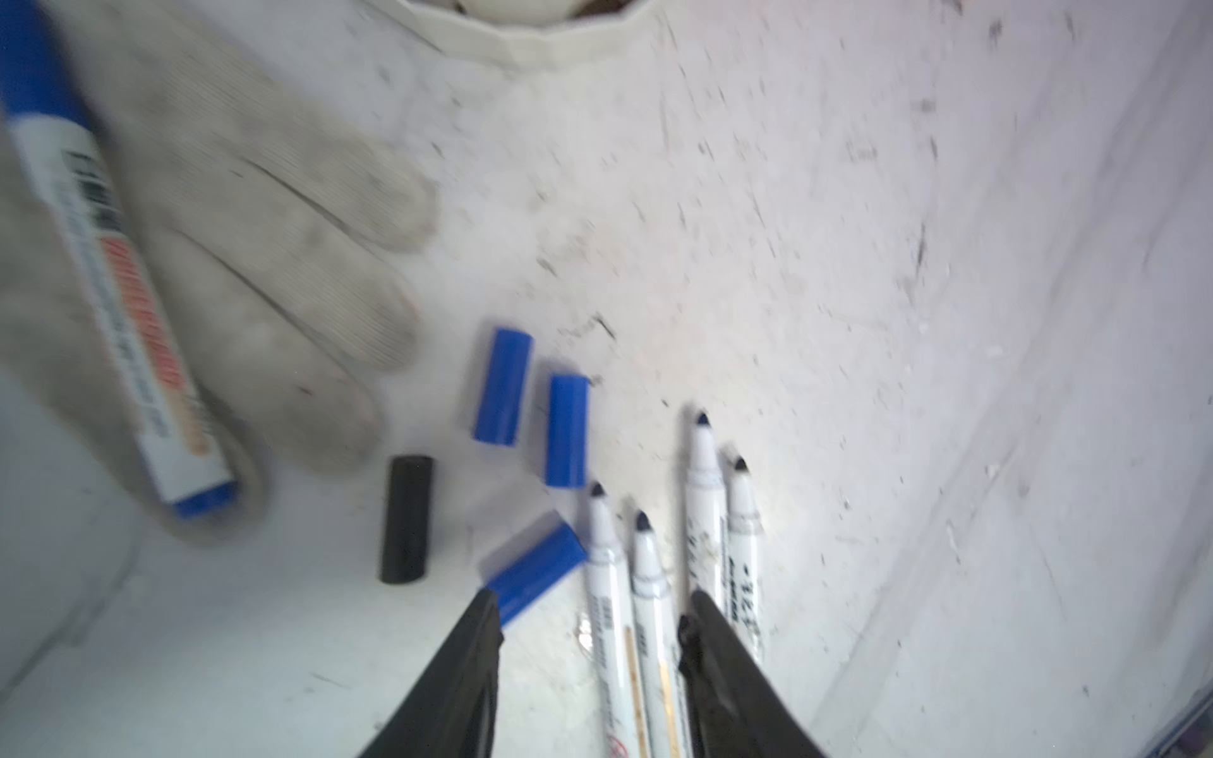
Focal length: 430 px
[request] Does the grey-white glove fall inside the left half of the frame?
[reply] yes
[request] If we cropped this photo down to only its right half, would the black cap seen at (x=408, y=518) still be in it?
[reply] no
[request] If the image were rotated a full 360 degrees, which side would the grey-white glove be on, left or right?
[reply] left
